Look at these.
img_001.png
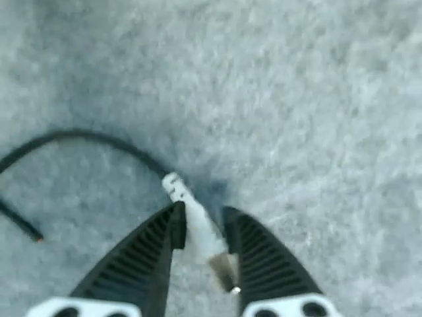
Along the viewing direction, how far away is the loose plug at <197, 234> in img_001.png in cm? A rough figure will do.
Close to 12 centimetres.

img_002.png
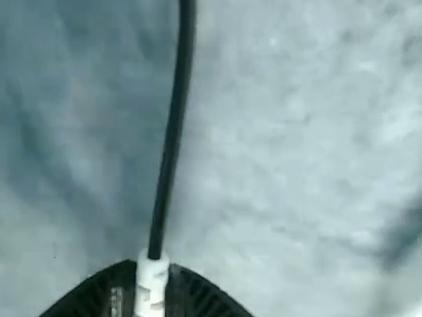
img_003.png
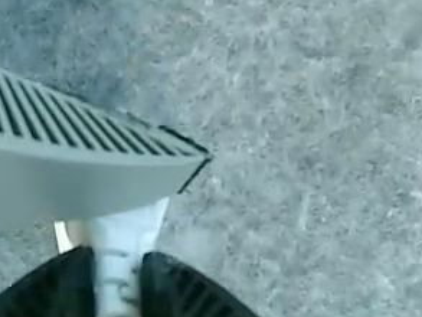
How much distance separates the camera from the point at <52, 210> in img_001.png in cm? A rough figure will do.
Approximately 14 centimetres.

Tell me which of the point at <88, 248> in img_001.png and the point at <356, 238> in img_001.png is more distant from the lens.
The point at <88, 248> in img_001.png, by depth.

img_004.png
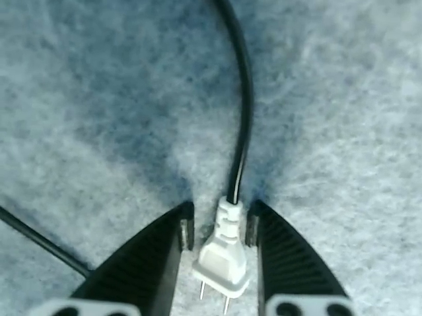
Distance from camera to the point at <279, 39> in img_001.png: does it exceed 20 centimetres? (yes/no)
No

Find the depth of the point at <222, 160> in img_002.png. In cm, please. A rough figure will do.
Somewhere near 11 centimetres.

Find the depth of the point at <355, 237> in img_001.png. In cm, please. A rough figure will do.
The point at <355, 237> in img_001.png sits about 12 centimetres away.

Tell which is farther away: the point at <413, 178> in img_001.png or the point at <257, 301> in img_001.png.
That would be the point at <413, 178> in img_001.png.

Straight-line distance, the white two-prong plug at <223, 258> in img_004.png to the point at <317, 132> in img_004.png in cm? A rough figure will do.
I get 6 centimetres.

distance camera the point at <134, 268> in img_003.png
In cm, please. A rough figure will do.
I'd estimate 13 centimetres.

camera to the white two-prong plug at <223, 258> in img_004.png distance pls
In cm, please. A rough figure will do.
About 12 centimetres from the camera.

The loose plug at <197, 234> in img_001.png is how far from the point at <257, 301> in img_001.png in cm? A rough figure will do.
Estimated: 4 centimetres.

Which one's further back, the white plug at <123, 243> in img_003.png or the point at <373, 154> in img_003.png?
The point at <373, 154> in img_003.png is farther.

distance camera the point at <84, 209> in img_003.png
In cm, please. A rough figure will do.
Its depth is about 13 centimetres.

